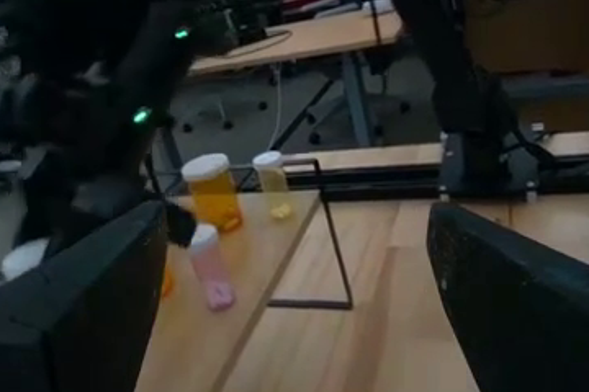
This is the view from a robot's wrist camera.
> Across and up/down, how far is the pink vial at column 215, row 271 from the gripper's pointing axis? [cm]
left by 4.4; down by 16.9
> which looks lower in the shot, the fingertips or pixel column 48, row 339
pixel column 48, row 339
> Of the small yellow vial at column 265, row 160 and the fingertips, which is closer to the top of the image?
the small yellow vial at column 265, row 160
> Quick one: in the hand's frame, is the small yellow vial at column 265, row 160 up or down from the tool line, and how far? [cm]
down by 12.7
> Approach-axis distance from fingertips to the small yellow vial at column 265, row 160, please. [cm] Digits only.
34.9
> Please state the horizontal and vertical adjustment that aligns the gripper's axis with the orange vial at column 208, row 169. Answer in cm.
left by 5.9; down by 13.9
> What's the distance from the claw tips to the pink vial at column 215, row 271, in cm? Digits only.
29.2
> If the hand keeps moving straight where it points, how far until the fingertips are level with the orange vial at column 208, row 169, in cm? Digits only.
35.6
